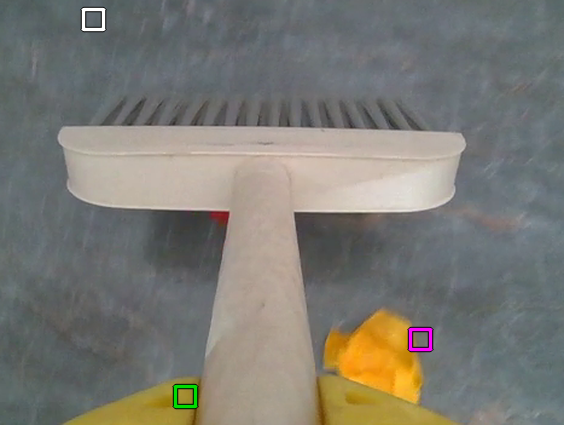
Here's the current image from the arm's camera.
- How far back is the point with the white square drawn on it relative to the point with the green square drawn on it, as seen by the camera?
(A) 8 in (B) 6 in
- A
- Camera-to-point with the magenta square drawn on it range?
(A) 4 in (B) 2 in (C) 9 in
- C
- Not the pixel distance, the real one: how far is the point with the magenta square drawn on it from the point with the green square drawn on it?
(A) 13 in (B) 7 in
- B
